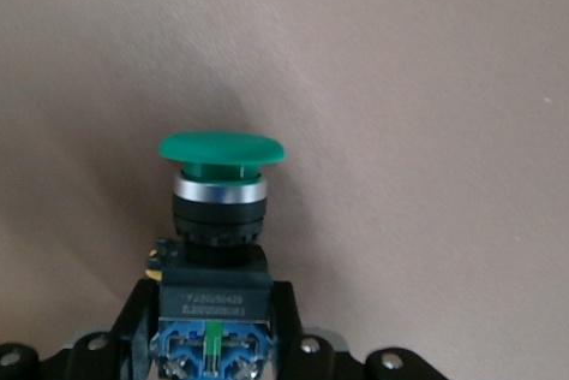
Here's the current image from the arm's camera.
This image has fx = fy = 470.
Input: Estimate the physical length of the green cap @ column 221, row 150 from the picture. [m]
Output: I'd put the green cap @ column 221, row 150 at 0.036 m.
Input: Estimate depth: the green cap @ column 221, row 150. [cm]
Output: 13.4 cm from the camera.
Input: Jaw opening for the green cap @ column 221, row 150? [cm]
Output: About 1.6 cm, judging by the image.
